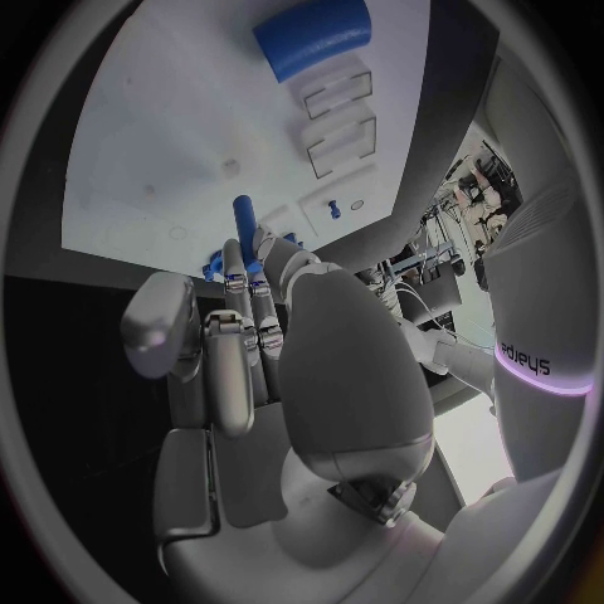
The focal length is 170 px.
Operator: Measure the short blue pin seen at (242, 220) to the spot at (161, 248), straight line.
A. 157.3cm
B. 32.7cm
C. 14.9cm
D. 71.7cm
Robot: C.
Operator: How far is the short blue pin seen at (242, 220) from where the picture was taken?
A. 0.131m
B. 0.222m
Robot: A.
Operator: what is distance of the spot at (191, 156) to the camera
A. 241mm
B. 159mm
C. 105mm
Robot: C.
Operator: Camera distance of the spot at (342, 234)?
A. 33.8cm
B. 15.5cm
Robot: A.
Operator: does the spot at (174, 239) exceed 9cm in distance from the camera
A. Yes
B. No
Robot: A.
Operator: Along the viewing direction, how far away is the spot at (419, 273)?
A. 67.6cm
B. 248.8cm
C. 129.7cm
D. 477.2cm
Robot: C.
